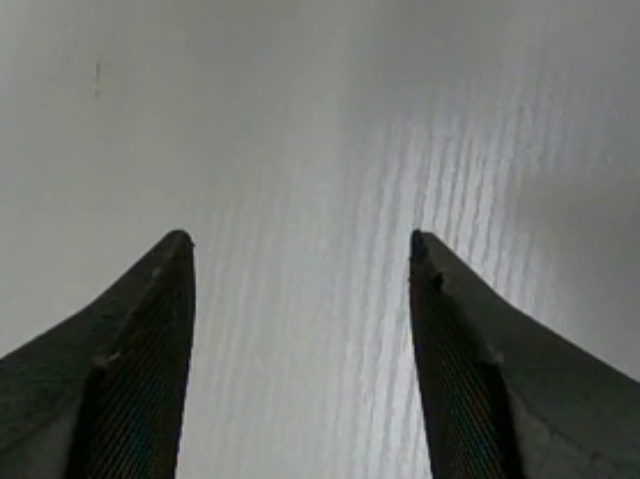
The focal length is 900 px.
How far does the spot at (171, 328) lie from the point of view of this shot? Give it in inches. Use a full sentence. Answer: The spot at (171, 328) has a depth from the camera of 4.9 in.
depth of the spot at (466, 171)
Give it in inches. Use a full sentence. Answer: The estimated depth of the spot at (466, 171) from the camera is 8.4 in.
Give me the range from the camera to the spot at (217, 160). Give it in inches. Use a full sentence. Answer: The distance between the camera and the spot at (217, 160) comes out to 9.7 in.
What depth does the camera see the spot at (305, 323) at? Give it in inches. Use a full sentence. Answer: In this image, the depth of the spot at (305, 323) is roughly 9.4 in.
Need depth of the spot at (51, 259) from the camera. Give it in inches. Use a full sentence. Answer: The camera sees the spot at (51, 259) at a depth of 11.0 in.
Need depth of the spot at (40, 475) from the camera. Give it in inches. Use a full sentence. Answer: The photo places the spot at (40, 475) at a depth of 2.6 in.
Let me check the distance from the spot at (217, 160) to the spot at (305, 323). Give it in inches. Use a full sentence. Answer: The spot at (217, 160) and the spot at (305, 323) are 2.0 in apart.
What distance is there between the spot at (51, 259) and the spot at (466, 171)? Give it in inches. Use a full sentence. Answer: Between the spot at (51, 259) and the spot at (466, 171), the distance is 5.4 in.
